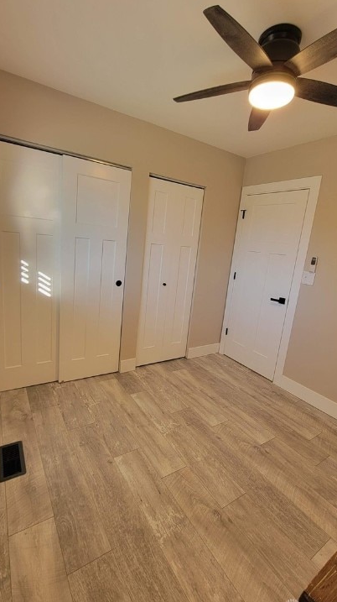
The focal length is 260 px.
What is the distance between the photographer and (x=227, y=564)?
1217mm

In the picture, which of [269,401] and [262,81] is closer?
[262,81]

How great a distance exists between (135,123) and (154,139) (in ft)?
0.72

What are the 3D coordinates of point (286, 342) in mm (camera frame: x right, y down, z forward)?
(1246, 428, 2700)

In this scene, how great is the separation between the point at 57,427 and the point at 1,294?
1.12 m

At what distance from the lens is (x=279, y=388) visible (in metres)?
2.77

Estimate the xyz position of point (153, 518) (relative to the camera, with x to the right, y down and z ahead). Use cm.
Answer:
(-8, 114, 138)

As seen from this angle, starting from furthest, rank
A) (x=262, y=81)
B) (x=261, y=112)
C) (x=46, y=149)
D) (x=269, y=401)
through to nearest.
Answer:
1. (x=269, y=401)
2. (x=46, y=149)
3. (x=261, y=112)
4. (x=262, y=81)

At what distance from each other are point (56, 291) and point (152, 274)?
95 cm

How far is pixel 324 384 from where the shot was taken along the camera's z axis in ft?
7.94

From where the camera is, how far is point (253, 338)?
305 cm

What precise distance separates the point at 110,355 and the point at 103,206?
4.85ft

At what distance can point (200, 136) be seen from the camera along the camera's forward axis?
8.32ft

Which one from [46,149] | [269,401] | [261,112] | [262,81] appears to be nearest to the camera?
[262,81]

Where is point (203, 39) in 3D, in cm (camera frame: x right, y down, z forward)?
(18, -138, 130)

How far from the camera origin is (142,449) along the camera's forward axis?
181 cm

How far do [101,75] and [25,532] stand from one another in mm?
2673

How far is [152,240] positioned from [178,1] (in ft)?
5.56

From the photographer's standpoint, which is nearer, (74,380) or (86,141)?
(86,141)

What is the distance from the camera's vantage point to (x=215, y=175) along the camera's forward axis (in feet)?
9.35

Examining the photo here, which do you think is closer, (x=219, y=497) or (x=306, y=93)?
(x=306, y=93)

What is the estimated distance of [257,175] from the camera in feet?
9.49

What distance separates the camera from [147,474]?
5.33 ft
